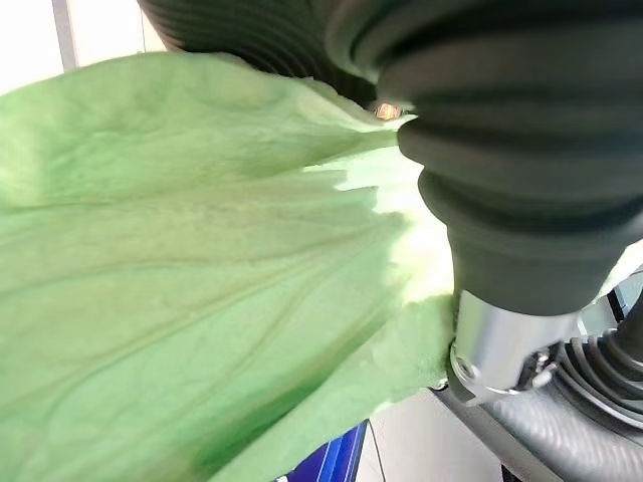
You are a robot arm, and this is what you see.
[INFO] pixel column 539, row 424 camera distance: 17 cm
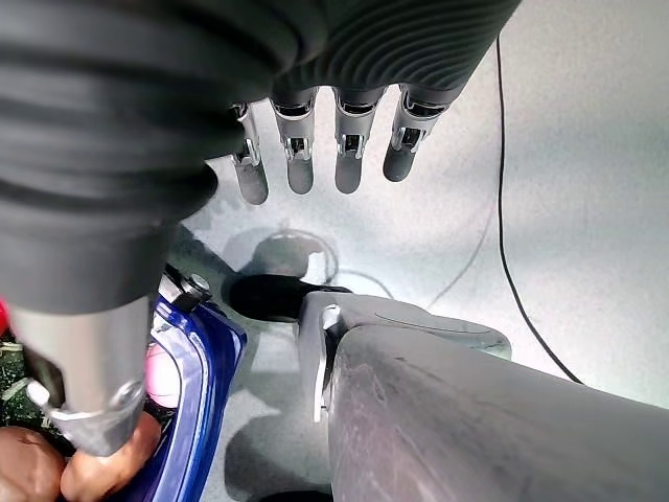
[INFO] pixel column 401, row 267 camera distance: 56 cm
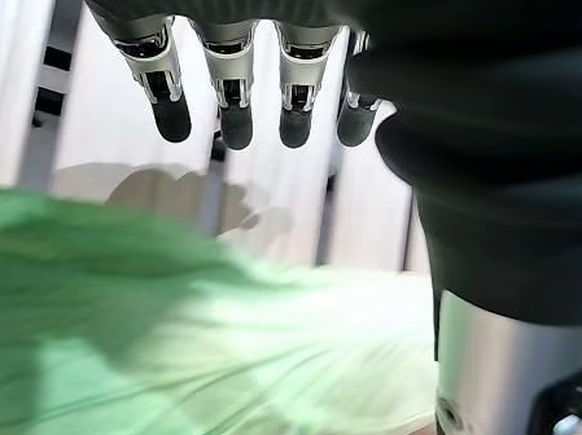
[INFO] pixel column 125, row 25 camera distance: 10 cm
